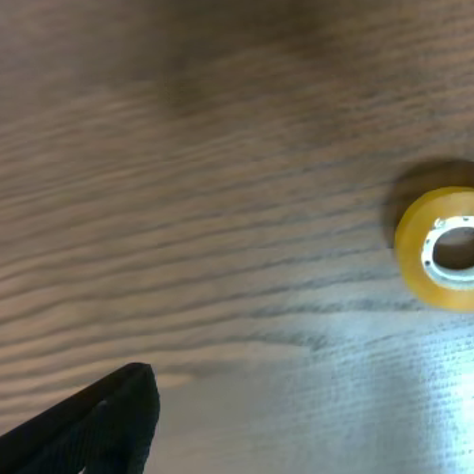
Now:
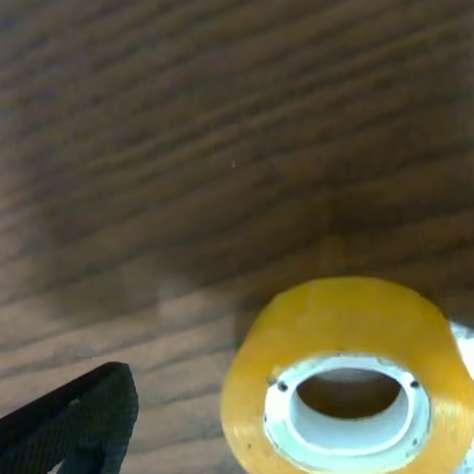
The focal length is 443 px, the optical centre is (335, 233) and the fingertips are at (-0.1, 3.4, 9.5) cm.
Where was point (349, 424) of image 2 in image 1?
[459, 271]
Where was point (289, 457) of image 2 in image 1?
[432, 278]
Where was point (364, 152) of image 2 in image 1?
out of view
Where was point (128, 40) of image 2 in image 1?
[376, 45]
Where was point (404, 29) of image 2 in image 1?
out of view
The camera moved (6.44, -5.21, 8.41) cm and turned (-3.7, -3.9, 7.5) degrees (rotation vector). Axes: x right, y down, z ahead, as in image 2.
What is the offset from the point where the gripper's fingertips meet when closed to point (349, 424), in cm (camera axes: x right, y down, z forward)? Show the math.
Match in image 1: (459, 271)
Lens distortion: small
With the camera's turn undone = (459, 271) rotated by (3.7, 3.9, -7.5) degrees = (494, 224)
Parallax in y = 224 - 424 = -200 px
Pixels from centre = 224 - 233 = -9 px
Depth = (focal length × move down - pixels from centre × move ahead) / parallax = (443 × (-5.21) - (-9) × 8.41) / (-200) = (-2308.03 - (-75.69)) / (-200) = -2232.34 / (-200) = 11.2 cm
Right of the camera = (x - centre x) × depth / focal length = (349 - 335) × 11.2 / 443 = 0.4 cm
Down from the camera = (y - centre y) × depth / focal length = (424 - 233) × 11.2 / 443 = 4.8 cm
Offset = (right, down, depth) - fingertips = (0.4, 4.8, 11.2) - (-0.1, 3.4, 9.5) = (0.5, 1.4, 1.7) cm
Between the fingers? no
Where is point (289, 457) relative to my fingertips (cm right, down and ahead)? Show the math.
Match in image 1: (432, 278)
Lens distortion: small
With the camera's turn undone = (432, 278) rotated by (3.7, 3.9, -7.5) degrees = (467, 235)
Parallax in y = 235 - 457 = -222 px
Pixels from centre = 235 - 233 = 2 px
Depth = (focal length × move down - pixels from centre × move ahead) / parallax = (443 × (-5.21) - 2 × 8.41) / (-222) = (-2308.03 - 16.82) / (-222) = -2324.85 / (-222) = 10.5 cm
Right of the camera = (x - centre x) × depth / focal length = (289 - 335) × 10.5 / 443 = -1.1 cm
Down from the camera = (y - centre y) × depth / focal length = (457 - 233) × 10.5 / 443 = 5.3 cm
Offset = (right, down, depth) - fingertips = (-1.1, 5.3, 10.5) - (-0.1, 3.4, 9.5) = (-1.0, 1.9, 1.0) cm
Between the fingers? no
